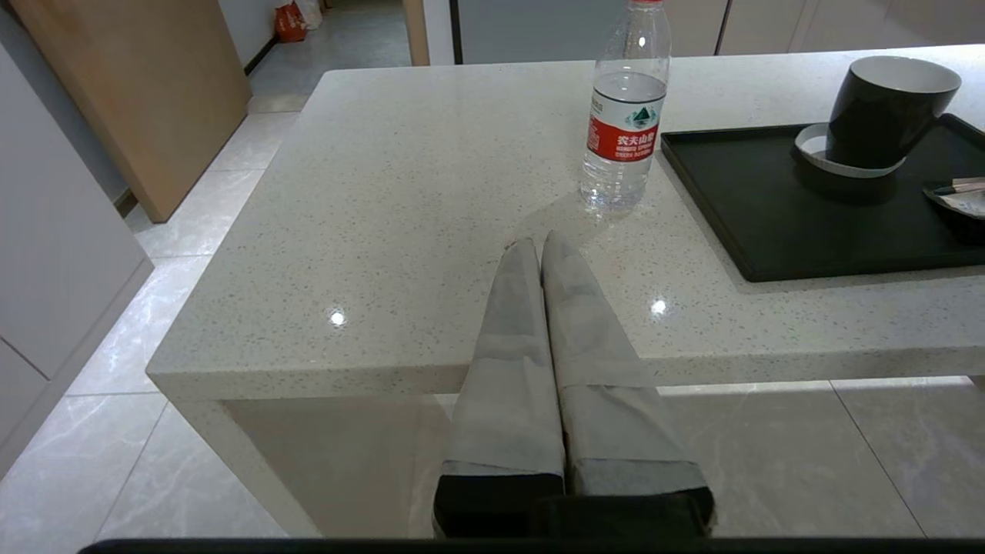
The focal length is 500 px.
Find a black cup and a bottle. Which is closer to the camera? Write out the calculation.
Black cup: at (897, 91), depth ~ 44.0 cm
Bottle: at (634, 62), depth ~ 39.4 cm
Compare the depths: 39.4 < 44.0
Answer: bottle
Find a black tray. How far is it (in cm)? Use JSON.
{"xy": [805, 221], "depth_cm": 46.3}
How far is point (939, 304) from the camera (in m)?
0.386
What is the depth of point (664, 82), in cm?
41.0
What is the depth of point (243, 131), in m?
2.861
